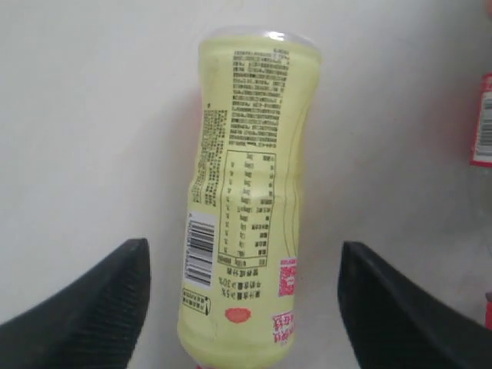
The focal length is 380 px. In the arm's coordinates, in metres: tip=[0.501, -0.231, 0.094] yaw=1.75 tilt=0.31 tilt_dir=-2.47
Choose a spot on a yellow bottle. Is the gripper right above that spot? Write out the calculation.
Yellow bottle: at (246, 193)
Going straight down, the gripper lands at: (266, 225)
Offset right in the picture ≈ -0.009 m
Offset up in the picture ≈ 0.015 m
Picture right, in the arm's axes = (cos(yaw), sin(yaw)) = (cos(1.75), sin(1.75)) = (-0.178, 0.984)
Picture up, in the arm's axes = (-sin(yaw), cos(yaw)) = (-0.984, -0.178)
Move = offset right * picture right + offset up * picture up = -0.009 * (-0.178, 0.984) + 0.015 * (-0.984, -0.178) = (-0.013, -0.012) m
Goal = tip + move = (0.501, -0.231) + (-0.013, -0.012) = (0.488, -0.243) m
Distance to move = sqrt((-0.013)^2 + (-0.012)^2) = 0.018 m
Lined up (within 0.02 m)? 0.018 < 0.02, so yes
